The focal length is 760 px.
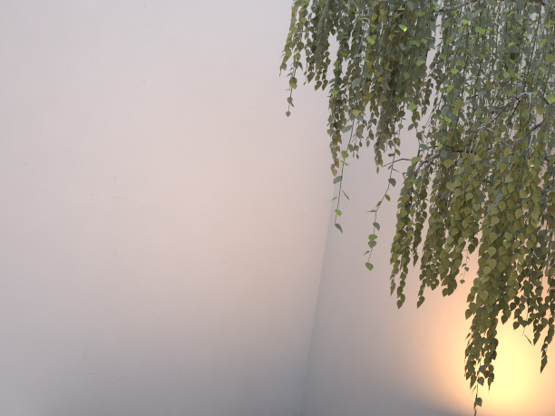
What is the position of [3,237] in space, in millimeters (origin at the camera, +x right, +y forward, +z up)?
(-1176, 3882, -141)

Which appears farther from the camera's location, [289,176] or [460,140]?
[289,176]

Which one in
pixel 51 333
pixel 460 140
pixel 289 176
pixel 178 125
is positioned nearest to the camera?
pixel 460 140

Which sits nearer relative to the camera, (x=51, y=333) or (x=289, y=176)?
(x=51, y=333)

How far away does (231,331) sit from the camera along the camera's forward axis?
4518mm

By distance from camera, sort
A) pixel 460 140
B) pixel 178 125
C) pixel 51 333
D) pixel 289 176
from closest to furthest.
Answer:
pixel 460 140 → pixel 51 333 → pixel 178 125 → pixel 289 176

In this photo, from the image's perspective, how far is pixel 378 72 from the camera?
2.36 metres

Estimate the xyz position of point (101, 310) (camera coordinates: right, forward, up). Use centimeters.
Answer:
(-82, 412, -51)

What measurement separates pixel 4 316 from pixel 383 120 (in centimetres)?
214

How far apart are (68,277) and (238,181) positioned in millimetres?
1008

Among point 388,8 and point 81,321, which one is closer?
point 388,8

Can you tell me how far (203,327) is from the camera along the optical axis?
442 centimetres

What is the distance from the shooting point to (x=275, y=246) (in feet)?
15.3

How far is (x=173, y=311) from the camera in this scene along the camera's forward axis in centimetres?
433

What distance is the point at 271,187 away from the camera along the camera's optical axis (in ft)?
15.2

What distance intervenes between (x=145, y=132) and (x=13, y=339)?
115cm

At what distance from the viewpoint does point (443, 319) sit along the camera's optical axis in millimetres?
3915

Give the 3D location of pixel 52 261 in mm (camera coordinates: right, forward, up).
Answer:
(-1008, 3996, -260)

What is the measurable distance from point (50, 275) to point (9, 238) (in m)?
0.25

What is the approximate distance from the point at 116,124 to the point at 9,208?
63 cm

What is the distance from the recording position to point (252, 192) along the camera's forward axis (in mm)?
4567

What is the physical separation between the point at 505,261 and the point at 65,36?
9.65 feet

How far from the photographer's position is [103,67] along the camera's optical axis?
410cm
